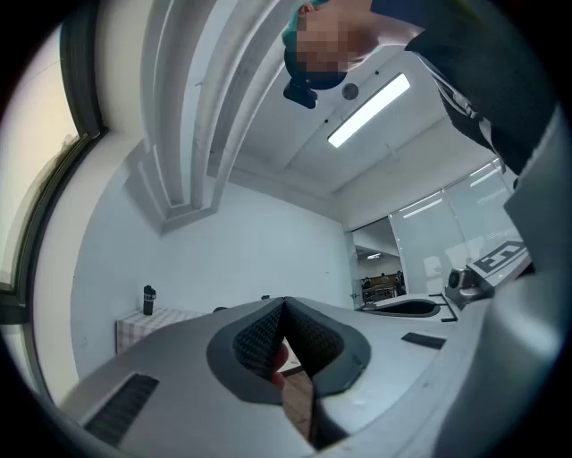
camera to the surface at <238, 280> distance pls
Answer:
1.44 meters
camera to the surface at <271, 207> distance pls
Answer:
2.06 meters
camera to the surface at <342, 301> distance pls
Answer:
2.17 meters
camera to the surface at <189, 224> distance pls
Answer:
1.34 meters
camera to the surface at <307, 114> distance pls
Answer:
1.61 meters
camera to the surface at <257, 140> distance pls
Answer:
2.05 meters
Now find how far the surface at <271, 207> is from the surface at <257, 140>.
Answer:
1.20 meters
